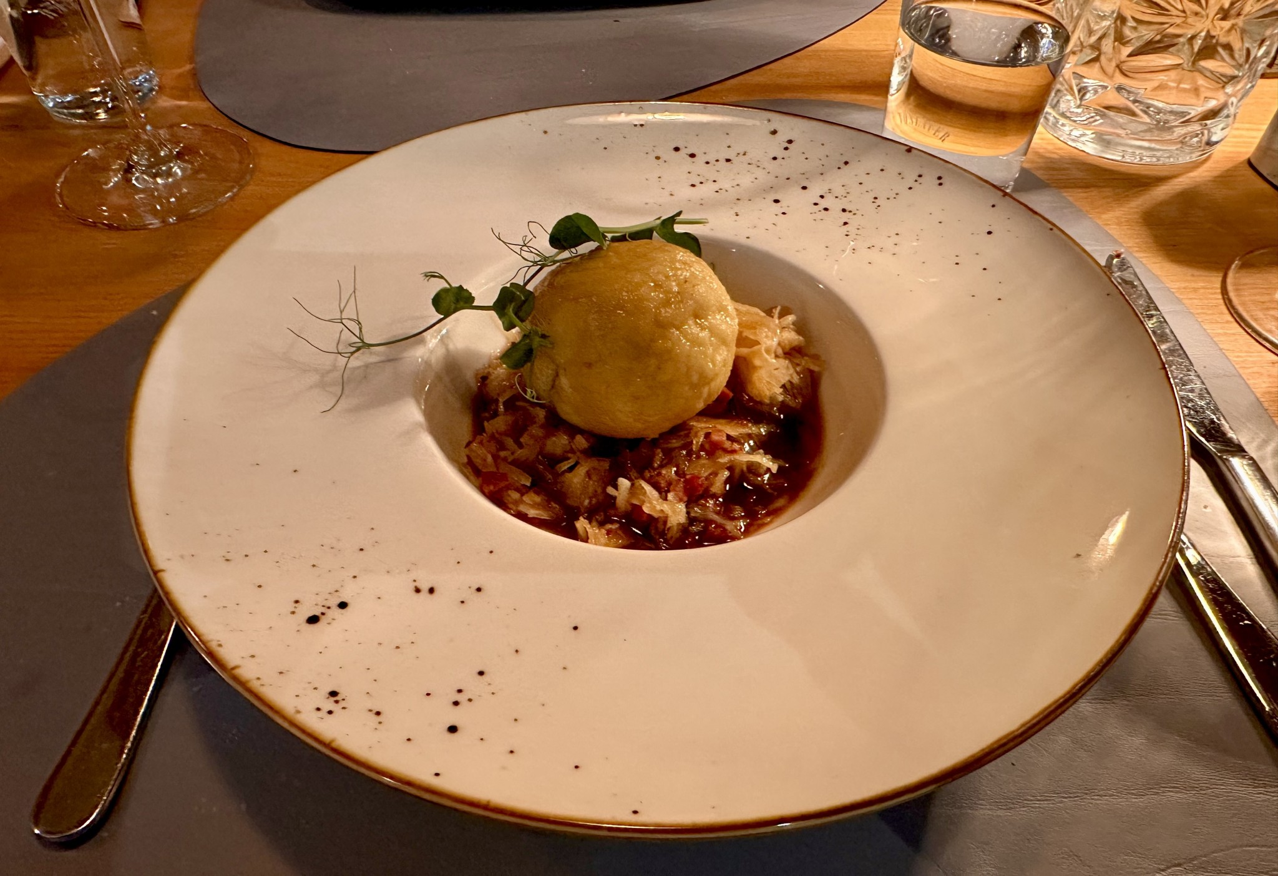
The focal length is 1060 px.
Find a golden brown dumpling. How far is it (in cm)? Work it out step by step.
Location: (631, 337)
Endpoints: (531, 389), (726, 291)
Apparent size = sqrt((726 - 531)^2 + (389 - 291)^2) = 218 px
Actual size ≈ 5.9 cm
Distance = focal length * actual size / apparent size = 1060 * 5.9 / 218 = 28.7 cm
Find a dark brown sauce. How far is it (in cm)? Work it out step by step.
Location: (652, 455)
Endpoints: (468, 470), (815, 465)
Apparent size = sqrt((815 - 468)^2 + (470 - 465)^2) = 347 px
Actual size ≈ 10.1 cm
Distance = focal length * actual size / apparent size = 1060 * 10.1 / 347 = 30.9 cm
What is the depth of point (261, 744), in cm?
24.2
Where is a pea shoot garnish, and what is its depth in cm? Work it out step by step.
Location: (512, 291)
Endpoints: (316, 349), (699, 218)
Apparent size = sqrt((699 - 316)^2 + (349 - 218)^2) = 405 px
Actual size ≈ 11.3 cm
Distance = focal length * actual size / apparent size = 1060 * 11.3 / 405 = 29.6 cm
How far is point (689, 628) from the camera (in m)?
0.227
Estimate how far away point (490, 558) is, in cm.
24.1
